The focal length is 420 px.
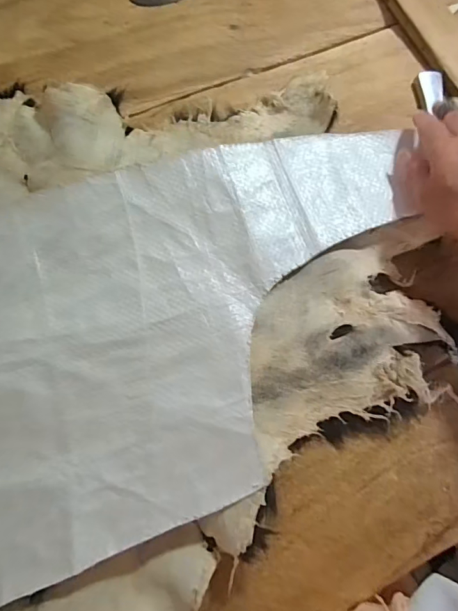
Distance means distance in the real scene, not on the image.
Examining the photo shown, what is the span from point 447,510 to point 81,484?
0.266m

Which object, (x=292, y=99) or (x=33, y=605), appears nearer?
(x=33, y=605)

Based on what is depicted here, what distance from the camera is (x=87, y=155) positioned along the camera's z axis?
0.340 meters

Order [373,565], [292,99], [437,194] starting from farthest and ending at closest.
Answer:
[292,99] → [373,565] → [437,194]

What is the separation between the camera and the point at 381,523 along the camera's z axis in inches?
13.23

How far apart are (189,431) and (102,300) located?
121 mm

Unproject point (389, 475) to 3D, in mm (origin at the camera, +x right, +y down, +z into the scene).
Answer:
(122, 125, 342)

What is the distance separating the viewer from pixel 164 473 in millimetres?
313

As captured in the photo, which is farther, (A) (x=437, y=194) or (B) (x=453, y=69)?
(B) (x=453, y=69)

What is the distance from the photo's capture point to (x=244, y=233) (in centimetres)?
34.2

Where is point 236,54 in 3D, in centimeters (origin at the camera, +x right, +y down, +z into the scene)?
(0.8, -25.5, 39.4)

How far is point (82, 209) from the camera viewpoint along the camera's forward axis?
13.44 inches

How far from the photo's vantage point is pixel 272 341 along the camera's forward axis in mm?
336

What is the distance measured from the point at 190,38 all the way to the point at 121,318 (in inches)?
11.34

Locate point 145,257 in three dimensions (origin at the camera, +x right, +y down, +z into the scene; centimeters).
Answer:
(-6.8, -4.2, 34.2)

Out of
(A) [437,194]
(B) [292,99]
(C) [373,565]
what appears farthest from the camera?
(B) [292,99]

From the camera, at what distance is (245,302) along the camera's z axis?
0.336 metres

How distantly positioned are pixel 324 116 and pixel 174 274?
0.194 meters

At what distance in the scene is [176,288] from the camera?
338 mm

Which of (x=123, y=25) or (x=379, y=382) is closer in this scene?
(x=379, y=382)

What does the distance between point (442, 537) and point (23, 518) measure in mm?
298

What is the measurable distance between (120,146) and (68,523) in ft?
0.949

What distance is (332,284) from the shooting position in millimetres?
340
